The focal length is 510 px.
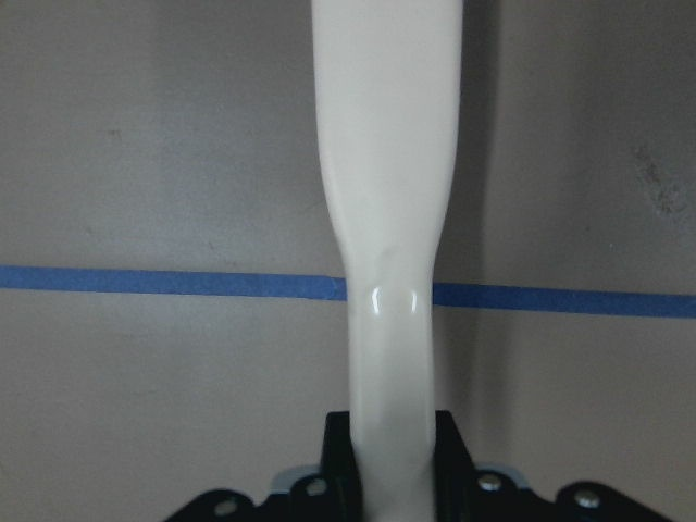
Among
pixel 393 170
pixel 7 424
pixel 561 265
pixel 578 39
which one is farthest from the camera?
pixel 7 424

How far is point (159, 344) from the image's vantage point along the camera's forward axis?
0.22m

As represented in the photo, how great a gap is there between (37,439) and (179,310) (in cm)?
9.5

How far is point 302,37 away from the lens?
0.19 m

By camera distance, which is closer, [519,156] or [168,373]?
[519,156]

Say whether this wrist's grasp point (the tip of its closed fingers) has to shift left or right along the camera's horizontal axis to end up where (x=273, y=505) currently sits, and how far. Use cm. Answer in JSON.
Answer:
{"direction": "left", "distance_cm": 2.9}

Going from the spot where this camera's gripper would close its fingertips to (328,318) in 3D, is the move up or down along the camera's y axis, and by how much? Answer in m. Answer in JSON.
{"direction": "up", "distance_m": 0.034}

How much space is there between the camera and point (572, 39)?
184mm

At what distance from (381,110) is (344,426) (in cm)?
8.9

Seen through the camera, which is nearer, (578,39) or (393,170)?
(393,170)

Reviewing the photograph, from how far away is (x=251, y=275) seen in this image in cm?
20.8

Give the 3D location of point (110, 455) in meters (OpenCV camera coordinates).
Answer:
(-0.110, 0.089, 0.231)

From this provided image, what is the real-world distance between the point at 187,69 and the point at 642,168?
0.581 ft

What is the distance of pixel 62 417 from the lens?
0.743ft

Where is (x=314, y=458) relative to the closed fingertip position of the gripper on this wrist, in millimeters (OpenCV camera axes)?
(-28, 32, 68)

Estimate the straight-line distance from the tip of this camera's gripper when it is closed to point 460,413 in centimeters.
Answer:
7.0

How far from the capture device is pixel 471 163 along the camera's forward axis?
0.20m

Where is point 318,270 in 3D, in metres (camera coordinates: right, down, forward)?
(-0.013, 0.004, 0.207)

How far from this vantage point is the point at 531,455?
224mm

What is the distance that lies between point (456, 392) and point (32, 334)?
0.605ft

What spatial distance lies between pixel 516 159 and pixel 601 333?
0.08m

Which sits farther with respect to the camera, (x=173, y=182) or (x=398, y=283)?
(x=173, y=182)

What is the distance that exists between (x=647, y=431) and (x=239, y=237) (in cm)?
19.4

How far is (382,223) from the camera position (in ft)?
0.43

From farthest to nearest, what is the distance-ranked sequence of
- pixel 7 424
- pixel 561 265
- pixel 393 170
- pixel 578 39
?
1. pixel 7 424
2. pixel 561 265
3. pixel 578 39
4. pixel 393 170

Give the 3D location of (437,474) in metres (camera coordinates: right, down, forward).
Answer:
(0.024, 0.058, 0.136)

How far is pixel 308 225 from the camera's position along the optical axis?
20.3cm
